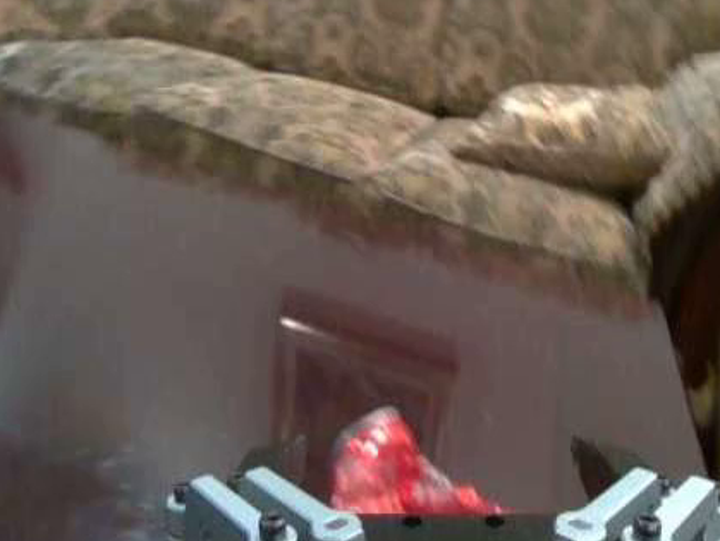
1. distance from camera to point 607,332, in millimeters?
555 mm
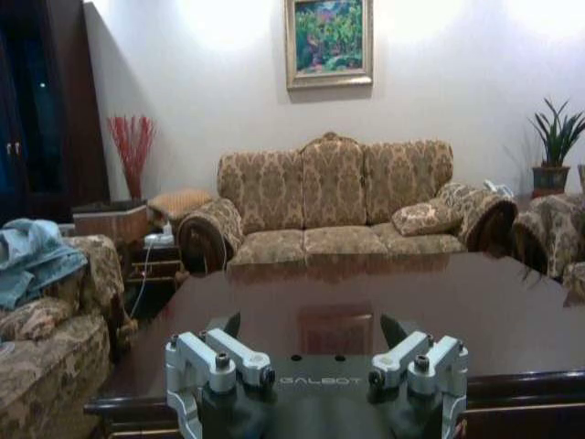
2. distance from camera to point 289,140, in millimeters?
2837 mm
